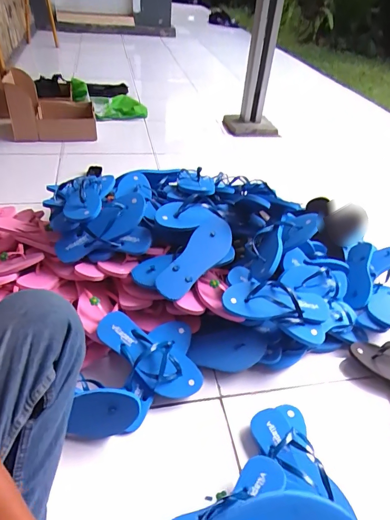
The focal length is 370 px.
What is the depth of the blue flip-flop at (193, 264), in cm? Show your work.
Edge pixels: (159, 292), (228, 224)
Actual size ≈ 22.4 cm
Size in the image = sqrt((228 - 159)^2 + (292 - 224)^2) = 97 px
Distance from the camera = focal length * actual size / size in the image = 370 * 22.4 / 97 = 85.4 cm
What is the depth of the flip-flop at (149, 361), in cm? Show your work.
Edge pixels: (112, 312), (194, 394)
Actual size ≈ 24.3 cm
Size in the image = sqrt((194 - 112)^2 + (394 - 312)^2) = 116 px
Distance from the camera = focal length * actual size / size in the image = 370 * 24.3 / 116 = 77.5 cm
